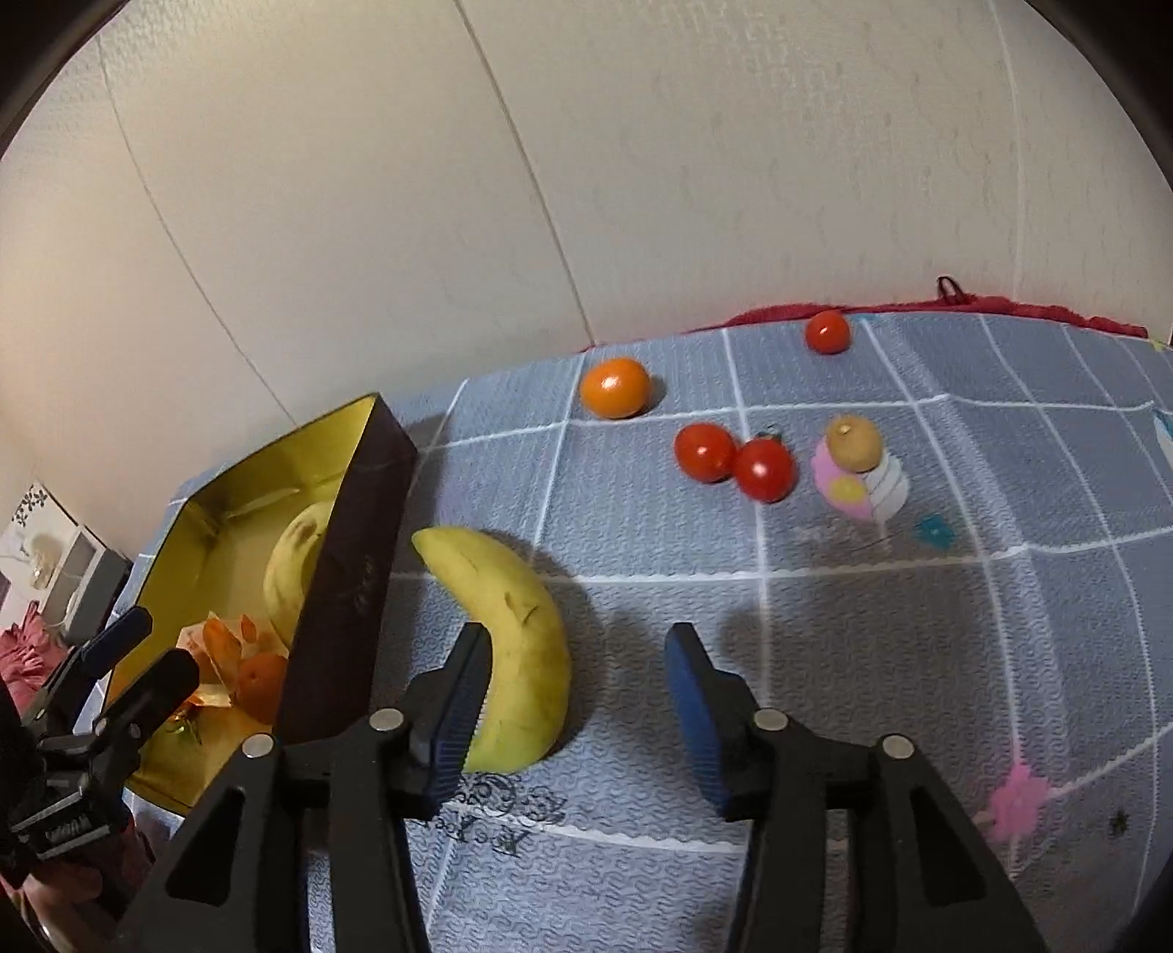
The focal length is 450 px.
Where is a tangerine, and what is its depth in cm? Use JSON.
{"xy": [616, 388], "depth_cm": 24.3}
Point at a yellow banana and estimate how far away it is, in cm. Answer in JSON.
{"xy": [512, 646], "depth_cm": 15.2}
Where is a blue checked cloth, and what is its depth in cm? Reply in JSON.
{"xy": [916, 624], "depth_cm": 13.3}
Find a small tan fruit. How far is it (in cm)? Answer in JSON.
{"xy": [854, 441], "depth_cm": 17.2}
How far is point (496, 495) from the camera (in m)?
0.25
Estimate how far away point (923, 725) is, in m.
0.11
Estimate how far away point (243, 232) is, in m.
0.28
